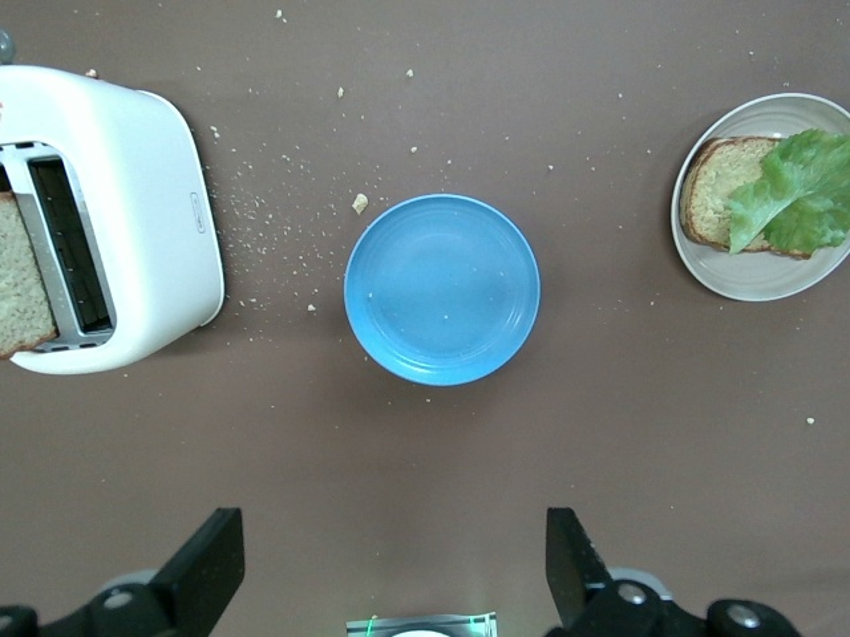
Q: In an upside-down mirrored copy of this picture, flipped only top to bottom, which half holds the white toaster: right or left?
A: left
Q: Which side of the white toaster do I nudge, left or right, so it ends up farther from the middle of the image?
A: right
